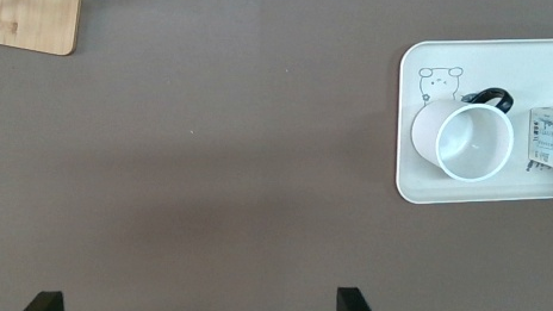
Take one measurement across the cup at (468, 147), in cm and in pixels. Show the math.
Physical span ≈ 10.0 cm
Edge pixels: (458, 102), (477, 180)
Apparent span = √((477 − 458)² + (180 − 102)²) = 80 px
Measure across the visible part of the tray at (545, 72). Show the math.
Physical span ≈ 22.0 cm
Edge pixels: (501, 41), (505, 199)
Apparent span = √((505 − 501)² + (199 − 41)²) = 158 px
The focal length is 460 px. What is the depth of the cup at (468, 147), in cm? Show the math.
Depth = focal length × physical span / apparent span = 460 × 10.0 / 80 = 57.5 cm
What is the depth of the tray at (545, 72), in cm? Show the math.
Depth = focal length × physical span / apparent span = 460 × 22.0 / 158 = 64.1 cm
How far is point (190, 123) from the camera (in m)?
0.607
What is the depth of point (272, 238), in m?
0.638
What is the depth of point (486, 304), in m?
0.670
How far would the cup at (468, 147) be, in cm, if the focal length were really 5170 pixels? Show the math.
Depth = focal length × physical span / apparent span = 5170 × 10.0 / 80 = 646.2 cm
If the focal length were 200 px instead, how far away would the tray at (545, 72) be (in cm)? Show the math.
Depth = focal length × physical span / apparent span = 200 × 22.0 / 158 = 27.8 cm
